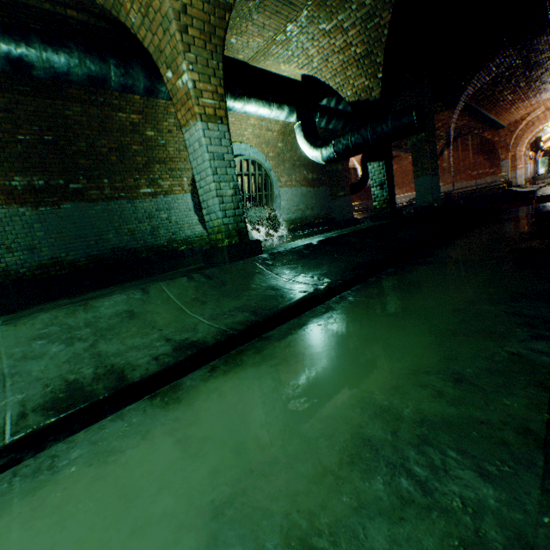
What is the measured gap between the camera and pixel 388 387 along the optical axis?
1291 millimetres

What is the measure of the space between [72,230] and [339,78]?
24.1 feet

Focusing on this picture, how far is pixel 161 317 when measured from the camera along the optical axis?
2.46m

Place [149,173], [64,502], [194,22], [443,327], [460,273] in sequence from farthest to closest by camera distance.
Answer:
1. [149,173]
2. [194,22]
3. [460,273]
4. [443,327]
5. [64,502]

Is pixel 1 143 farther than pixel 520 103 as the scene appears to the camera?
No

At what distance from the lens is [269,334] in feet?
7.25

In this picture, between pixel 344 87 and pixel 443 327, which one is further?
pixel 344 87

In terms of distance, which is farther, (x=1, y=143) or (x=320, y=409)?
(x=1, y=143)

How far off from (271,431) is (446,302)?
1.78 m

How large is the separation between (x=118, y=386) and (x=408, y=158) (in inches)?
1112

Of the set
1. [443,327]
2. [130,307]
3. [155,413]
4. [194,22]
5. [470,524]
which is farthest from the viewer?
[194,22]

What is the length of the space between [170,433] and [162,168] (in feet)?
27.0

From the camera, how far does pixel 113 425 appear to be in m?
1.40

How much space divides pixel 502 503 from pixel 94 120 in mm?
8635

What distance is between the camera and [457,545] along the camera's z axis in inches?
26.1

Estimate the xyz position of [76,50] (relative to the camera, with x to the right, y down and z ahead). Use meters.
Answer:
(-3.27, -3.69, 4.52)

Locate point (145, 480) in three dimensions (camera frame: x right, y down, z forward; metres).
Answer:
(-0.48, 0.77, 1.02)

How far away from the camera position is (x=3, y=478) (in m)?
1.18

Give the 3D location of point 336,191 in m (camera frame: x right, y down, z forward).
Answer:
(2.97, -4.05, 13.28)

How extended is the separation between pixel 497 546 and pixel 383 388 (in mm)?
653

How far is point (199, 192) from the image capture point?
151 inches

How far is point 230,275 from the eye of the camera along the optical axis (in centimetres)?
329

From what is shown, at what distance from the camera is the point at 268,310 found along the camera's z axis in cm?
241
